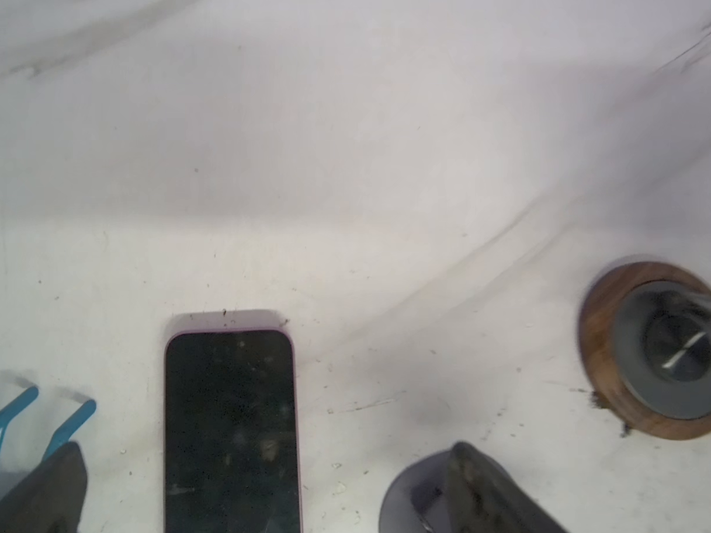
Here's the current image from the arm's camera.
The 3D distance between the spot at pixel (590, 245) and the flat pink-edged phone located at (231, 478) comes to 248 millimeters.
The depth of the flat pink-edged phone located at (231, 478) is 203 millimeters.
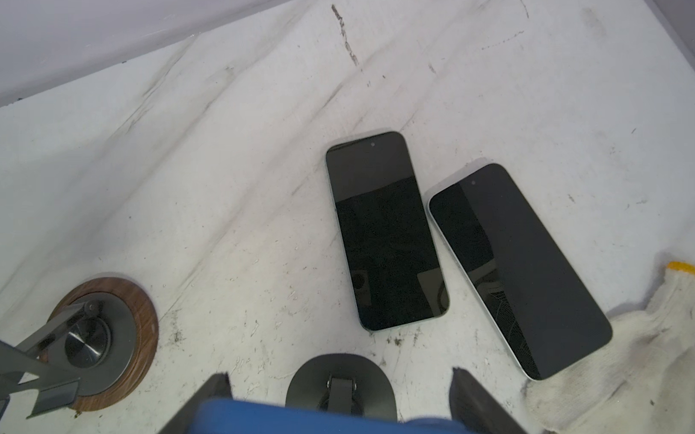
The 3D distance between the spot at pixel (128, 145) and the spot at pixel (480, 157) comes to 323 millimeters.
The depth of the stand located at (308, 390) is 213 millimeters.
